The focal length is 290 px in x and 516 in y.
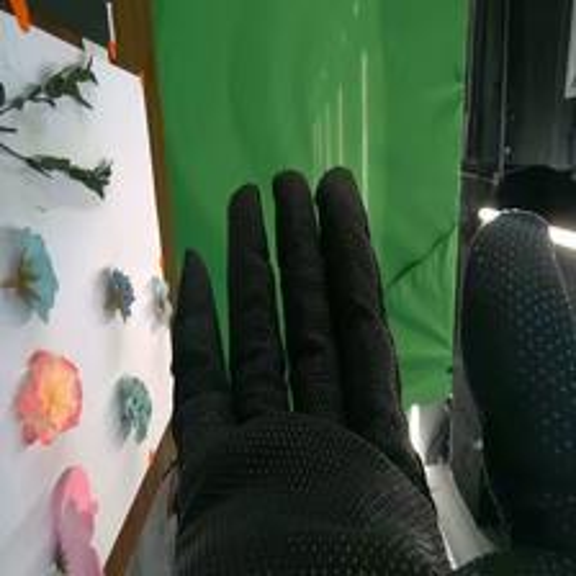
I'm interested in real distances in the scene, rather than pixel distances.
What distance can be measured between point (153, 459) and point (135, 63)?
1.037 ft

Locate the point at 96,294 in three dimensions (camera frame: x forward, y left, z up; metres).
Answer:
(0.305, 0.205, -0.005)

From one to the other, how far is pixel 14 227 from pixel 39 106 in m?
0.067

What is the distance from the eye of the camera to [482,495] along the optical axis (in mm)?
3091

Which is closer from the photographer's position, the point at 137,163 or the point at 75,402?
the point at 75,402

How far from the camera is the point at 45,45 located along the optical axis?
0.254m

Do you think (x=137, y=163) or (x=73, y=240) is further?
(x=137, y=163)

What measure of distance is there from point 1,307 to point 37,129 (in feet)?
0.293

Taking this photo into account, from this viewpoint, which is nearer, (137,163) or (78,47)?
(78,47)

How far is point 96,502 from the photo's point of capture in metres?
0.287

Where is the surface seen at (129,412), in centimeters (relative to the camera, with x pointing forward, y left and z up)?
(33.4, 18.6, -8.2)

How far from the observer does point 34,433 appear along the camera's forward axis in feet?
0.730

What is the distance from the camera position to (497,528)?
3.025m

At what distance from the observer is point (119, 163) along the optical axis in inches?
14.13

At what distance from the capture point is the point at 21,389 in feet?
0.715

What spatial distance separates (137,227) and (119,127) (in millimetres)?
75

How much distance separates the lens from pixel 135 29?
0.414 m

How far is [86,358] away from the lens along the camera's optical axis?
11.25 inches

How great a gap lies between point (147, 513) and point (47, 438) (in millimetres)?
191

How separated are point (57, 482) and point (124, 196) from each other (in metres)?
0.199

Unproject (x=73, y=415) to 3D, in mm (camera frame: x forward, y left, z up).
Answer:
(242, 183, -61)
